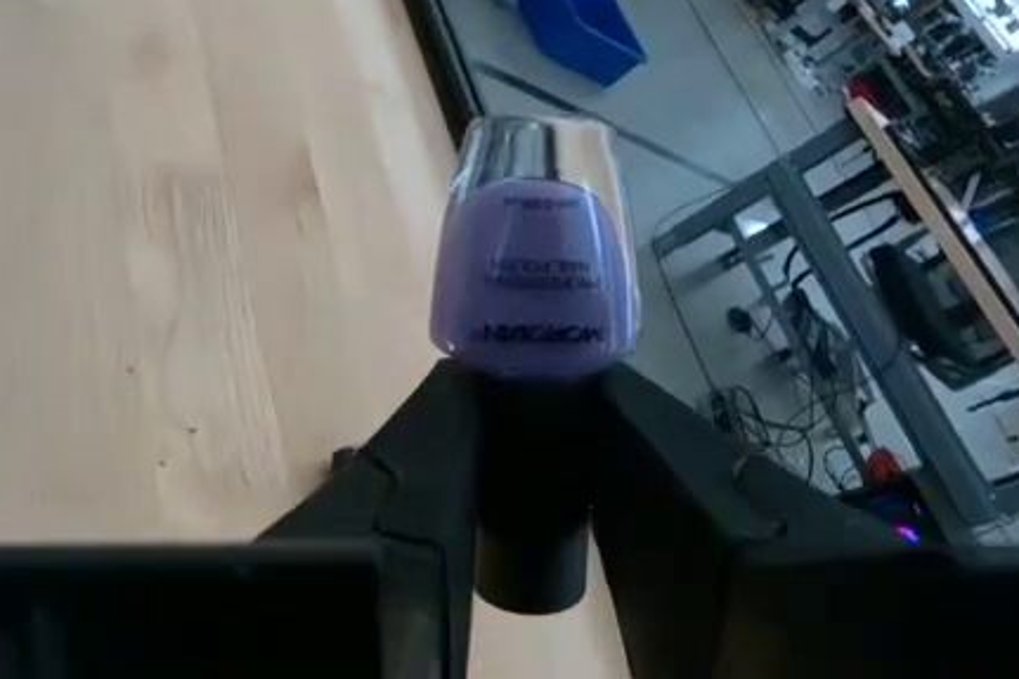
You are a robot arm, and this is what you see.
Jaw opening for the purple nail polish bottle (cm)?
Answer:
The width of the purple nail polish bottle is 2.4 cm.
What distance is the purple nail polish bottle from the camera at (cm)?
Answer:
The purple nail polish bottle lies at roughly 8.8 cm from the camera.
